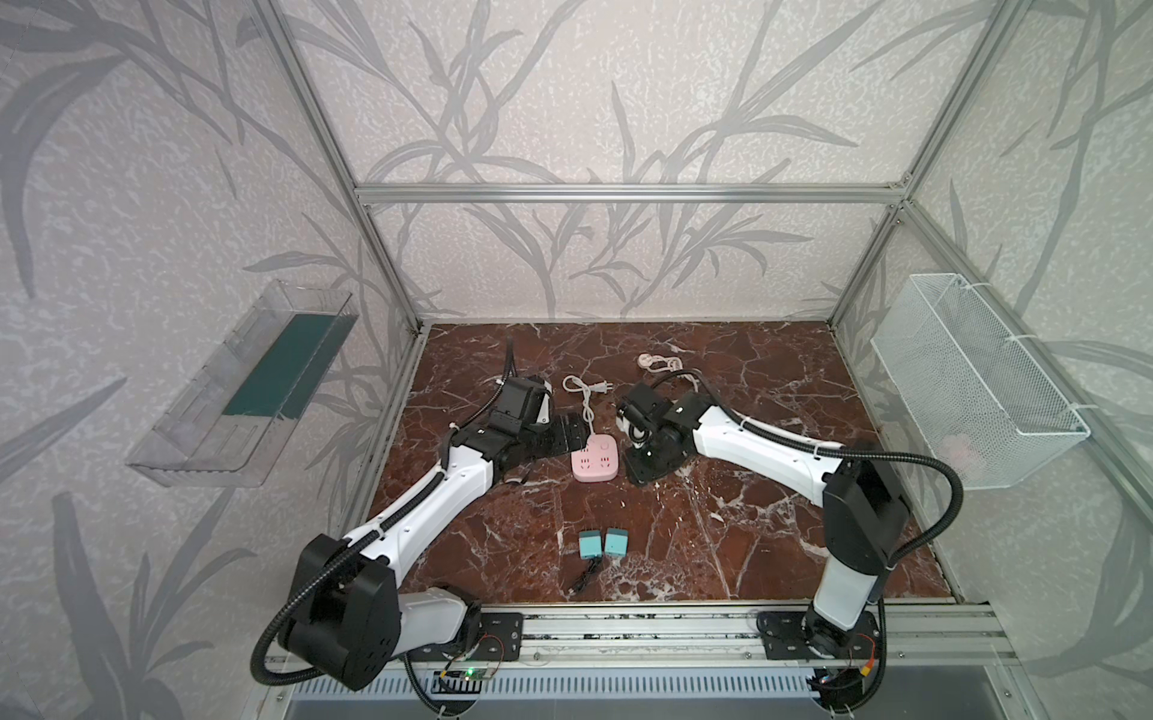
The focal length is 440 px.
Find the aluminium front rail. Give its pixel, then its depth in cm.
(924, 635), 76.9 cm
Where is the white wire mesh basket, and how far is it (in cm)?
(998, 432), 62.5 cm
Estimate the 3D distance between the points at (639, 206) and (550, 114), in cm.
27.2
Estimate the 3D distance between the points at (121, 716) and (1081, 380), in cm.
132.1
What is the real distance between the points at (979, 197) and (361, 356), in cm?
130.9
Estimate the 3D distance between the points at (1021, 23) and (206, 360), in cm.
136.7
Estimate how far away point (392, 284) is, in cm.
112.9
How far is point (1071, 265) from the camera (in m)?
0.652
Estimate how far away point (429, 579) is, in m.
0.823
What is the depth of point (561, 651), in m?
0.742
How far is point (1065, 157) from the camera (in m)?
0.663
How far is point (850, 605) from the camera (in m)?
0.593
